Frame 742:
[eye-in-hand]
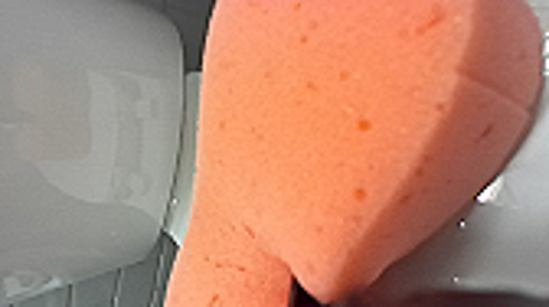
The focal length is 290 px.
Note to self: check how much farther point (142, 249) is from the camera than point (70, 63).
4.6 in.
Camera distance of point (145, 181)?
13.2 in.
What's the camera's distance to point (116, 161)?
12.1 in.
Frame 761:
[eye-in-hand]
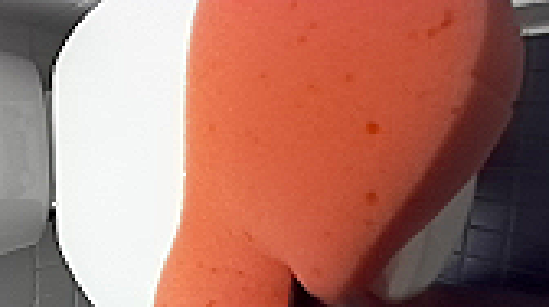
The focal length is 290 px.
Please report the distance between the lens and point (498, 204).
19.9 in.
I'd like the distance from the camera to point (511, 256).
19.2 in.
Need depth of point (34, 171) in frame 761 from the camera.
18.6 in.
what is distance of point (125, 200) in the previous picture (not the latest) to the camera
13.0 in.
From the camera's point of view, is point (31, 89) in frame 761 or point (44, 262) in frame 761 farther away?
Point (44, 262) in frame 761.
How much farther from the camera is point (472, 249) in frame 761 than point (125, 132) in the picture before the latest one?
8.4 in.
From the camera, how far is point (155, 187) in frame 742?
13.6 in.
